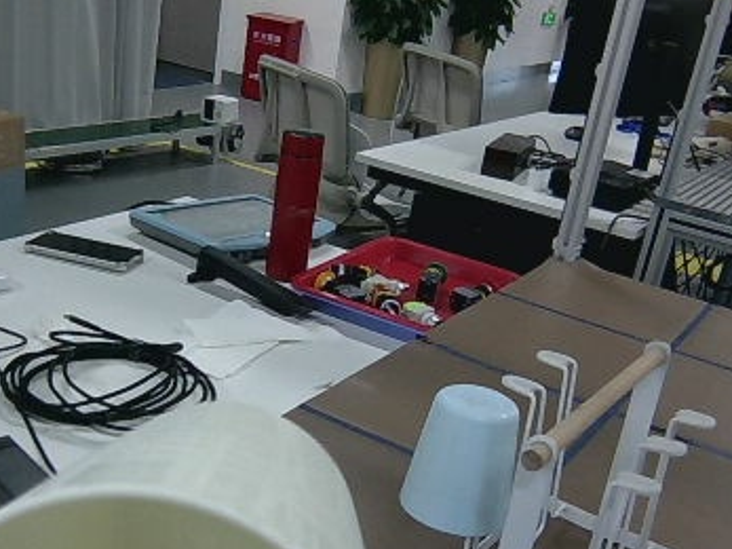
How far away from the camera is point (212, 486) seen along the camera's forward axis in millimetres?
147

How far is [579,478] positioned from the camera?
0.91 meters

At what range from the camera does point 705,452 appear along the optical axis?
0.99 meters

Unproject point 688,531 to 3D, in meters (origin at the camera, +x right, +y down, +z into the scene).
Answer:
(0.279, 0.222, 0.848)

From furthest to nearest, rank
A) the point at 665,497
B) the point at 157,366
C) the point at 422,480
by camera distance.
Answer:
1. the point at 157,366
2. the point at 665,497
3. the point at 422,480

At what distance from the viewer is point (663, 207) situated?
2.03 m

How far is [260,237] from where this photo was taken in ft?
5.07

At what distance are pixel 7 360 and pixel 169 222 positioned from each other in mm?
499

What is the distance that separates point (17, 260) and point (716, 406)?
950 millimetres

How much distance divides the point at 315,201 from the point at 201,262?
190mm

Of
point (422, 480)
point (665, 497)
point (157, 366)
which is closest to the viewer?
point (422, 480)

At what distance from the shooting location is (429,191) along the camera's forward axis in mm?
2291

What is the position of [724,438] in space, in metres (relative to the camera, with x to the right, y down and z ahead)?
(0.373, 0.171, 1.031)

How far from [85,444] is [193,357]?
237 mm

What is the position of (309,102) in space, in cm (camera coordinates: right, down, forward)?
(-15.3, -45.5, 263.3)

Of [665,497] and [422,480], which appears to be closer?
[422,480]

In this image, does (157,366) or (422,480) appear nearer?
(422,480)

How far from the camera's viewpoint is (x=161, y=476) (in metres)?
0.15

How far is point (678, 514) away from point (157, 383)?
568 mm

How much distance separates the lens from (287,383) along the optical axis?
1158mm

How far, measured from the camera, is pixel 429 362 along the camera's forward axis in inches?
43.00

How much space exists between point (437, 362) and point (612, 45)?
1.835 ft

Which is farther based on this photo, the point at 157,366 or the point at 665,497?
the point at 157,366
